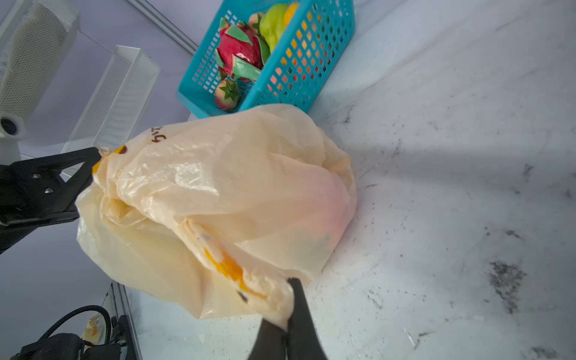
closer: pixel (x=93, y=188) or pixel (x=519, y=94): pixel (x=93, y=188)
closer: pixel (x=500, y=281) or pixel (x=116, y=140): pixel (x=500, y=281)
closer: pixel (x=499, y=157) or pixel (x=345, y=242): pixel (x=499, y=157)
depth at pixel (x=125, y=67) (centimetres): 57.3
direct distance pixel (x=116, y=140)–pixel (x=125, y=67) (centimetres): 22.2
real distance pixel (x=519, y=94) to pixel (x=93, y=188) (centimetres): 31.1
